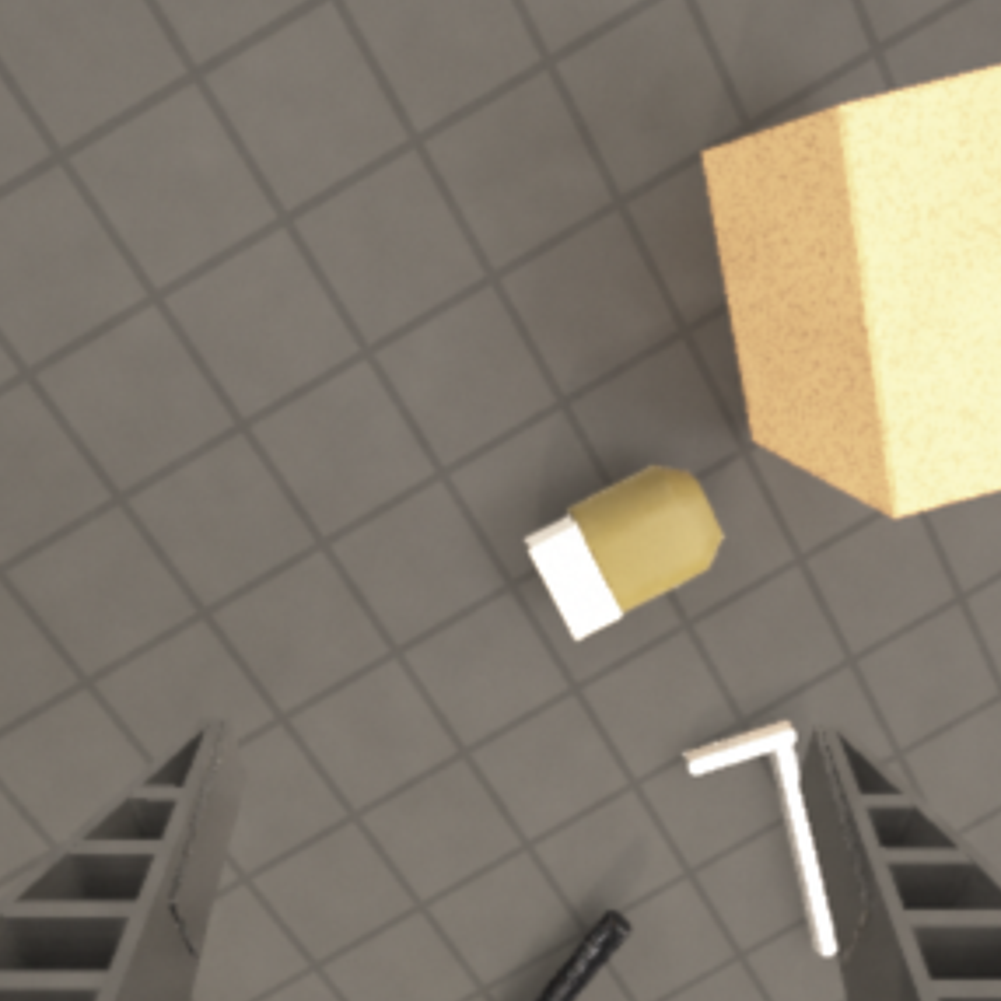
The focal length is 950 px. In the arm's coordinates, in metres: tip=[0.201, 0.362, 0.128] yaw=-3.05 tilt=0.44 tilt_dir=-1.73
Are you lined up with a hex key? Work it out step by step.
Hex key: at (785, 785)
Where the gripper would land: (479, 559)
Gap right in the image ≈ 0.076 m
Gap up in the image ≈ -0.059 m
Image right, in the arm's axes = (cos(yaw), sin(yaw)) = (cos(-3.05), sin(-3.05)) = (-0.996, -0.091)
Image up, in the arm's axes = (-sin(yaw), cos(yaw)) = (0.091, -0.996)
Move = gap right * image right + gap up * image up = 0.076 * (-0.996, -0.091) + (-0.059) * (0.091, -0.996) = (-0.081, 0.052) m
New position = tip + move = (0.201, 0.362) + (-0.081, 0.052) = (0.120, 0.414) m
Distance to move = sqrt((-0.081)^2 + 0.052^2) = 0.096 m
Lined up (within 0.02 m)? 0.096 >= 0.02, so no
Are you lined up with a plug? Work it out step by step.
Plug: at (628, 547)
Where the gripper would land: (479, 559)
Gap right in the image ≈ 0.030 m
Gap up in the image ≈ 0.008 m
Image right, in the arm's axes = (cos(yaw), sin(yaw)) = (cos(-3.05), sin(-3.05)) = (-0.996, -0.091)
Image up, in the arm's axes = (-sin(yaw), cos(yaw)) = (0.091, -0.996)
Move = gap right * image right + gap up * image up = 0.030 * (-0.996, -0.091) + 0.008 * (0.091, -0.996) = (-0.029, -0.011) m
New position = tip + move = (0.201, 0.362) + (-0.029, -0.011) = (0.172, 0.351) m
Distance to move = sqrt((-0.029)^2 + (-0.011)^2) = 0.031 m
Lined up (within 0.02 m)? 0.031 >= 0.02, so no
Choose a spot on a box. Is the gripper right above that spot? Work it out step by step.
Box: at (904, 288)
Where the gripper would land: (479, 559)
Gap right in the image ≈ 0.059 m
Gap up in the image ≈ 0.064 m
Image right, in the arm's axes = (cos(yaw), sin(yaw)) = (cos(-3.05), sin(-3.05)) = (-0.996, -0.091)
Image up, in the arm's axes = (-sin(yaw), cos(yaw)) = (0.091, -0.996)
Move = gap right * image right + gap up * image up = 0.059 * (-0.996, -0.091) + 0.064 * (0.091, -0.996) = (-0.053, -0.069) m
New position = tip + move = (0.201, 0.362) + (-0.053, -0.069) = (0.148, 0.293) m
Distance to move = sqrt((-0.053)^2 + (-0.069)^2) = 0.087 m
Lined up (within 0.02 m)? 0.087 >= 0.02, so no
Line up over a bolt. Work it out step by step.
Bolt: at (554, 995)
Where the gripper would land: (479, 559)
Gap right in the image ≈ 0.019 m
Gap up in the image ≈ -0.114 m
Image right, in the arm's axes = (cos(yaw), sin(yaw)) = (cos(-3.05), sin(-3.05)) = (-0.996, -0.091)
Image up, in the arm's axes = (-sin(yaw), cos(yaw)) = (0.091, -0.996)
Move = gap right * image right + gap up * image up = 0.019 * (-0.996, -0.091) + (-0.114) * (0.091, -0.996) = (-0.029, 0.112) m
New position = tip + move = (0.201, 0.362) + (-0.029, 0.112) = (0.172, 0.474) m
Distance to move = sqrt((-0.029)^2 + 0.112^2) = 0.116 m
Lined up already (within 0.02 m)? 0.116 >= 0.02, so no
